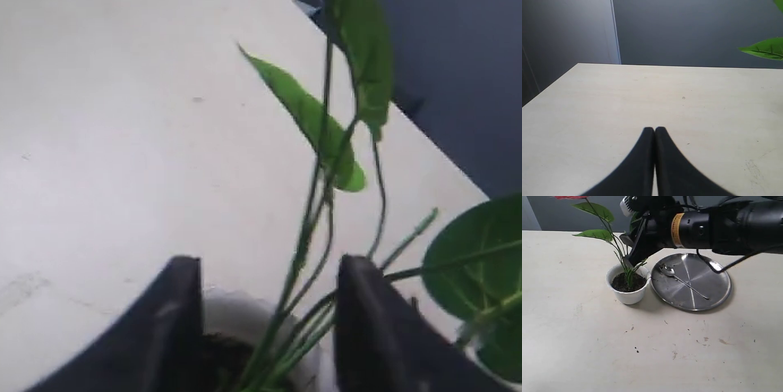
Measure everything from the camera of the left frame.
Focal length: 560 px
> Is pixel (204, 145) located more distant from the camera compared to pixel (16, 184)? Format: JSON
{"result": true}
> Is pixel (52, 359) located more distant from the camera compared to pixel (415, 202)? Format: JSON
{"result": false}
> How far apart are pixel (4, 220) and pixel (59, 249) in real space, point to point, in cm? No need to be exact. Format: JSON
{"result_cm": 4}
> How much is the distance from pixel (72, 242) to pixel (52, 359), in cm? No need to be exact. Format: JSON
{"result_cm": 8}
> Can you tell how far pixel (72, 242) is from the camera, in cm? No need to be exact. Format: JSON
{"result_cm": 39}
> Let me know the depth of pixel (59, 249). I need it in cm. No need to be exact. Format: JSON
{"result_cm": 39}
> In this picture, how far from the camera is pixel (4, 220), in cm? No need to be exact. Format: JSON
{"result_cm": 39}
